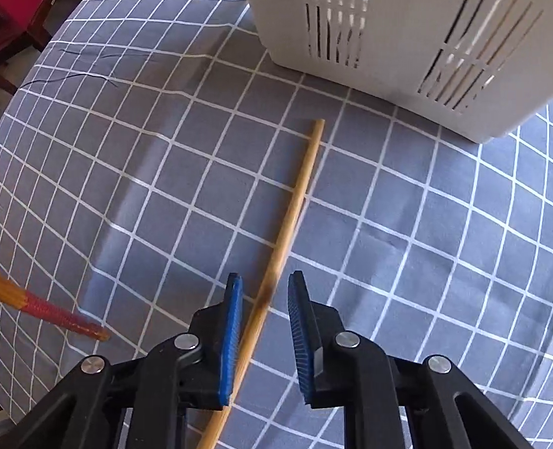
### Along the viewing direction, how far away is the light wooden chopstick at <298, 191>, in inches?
Somewhere near 5.4 in.

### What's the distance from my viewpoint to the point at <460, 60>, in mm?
Around 84 mm.

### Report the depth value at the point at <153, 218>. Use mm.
It's 149 mm away.

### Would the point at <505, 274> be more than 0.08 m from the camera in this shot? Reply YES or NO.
YES

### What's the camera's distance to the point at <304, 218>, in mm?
Around 140 mm.

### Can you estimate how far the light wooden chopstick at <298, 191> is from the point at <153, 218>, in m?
0.075 m or so.

